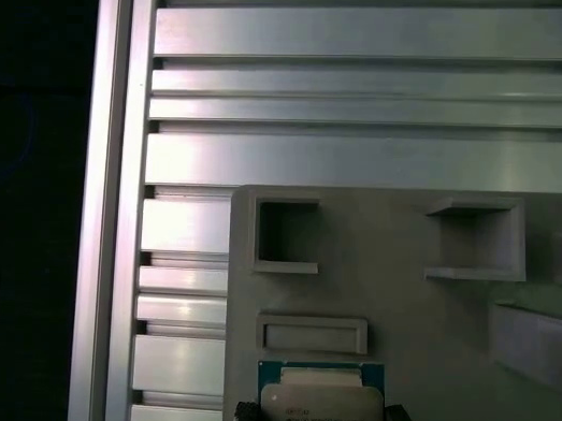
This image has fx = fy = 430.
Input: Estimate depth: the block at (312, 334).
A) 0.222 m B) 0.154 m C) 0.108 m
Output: A
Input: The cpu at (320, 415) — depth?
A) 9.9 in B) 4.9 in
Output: B
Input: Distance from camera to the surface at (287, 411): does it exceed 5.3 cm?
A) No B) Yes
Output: B
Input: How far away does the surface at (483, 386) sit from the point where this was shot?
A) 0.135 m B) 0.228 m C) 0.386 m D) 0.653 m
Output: B
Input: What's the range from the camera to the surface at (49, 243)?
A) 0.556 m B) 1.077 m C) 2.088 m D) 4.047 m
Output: B
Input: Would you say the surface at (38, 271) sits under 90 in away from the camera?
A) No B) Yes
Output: B
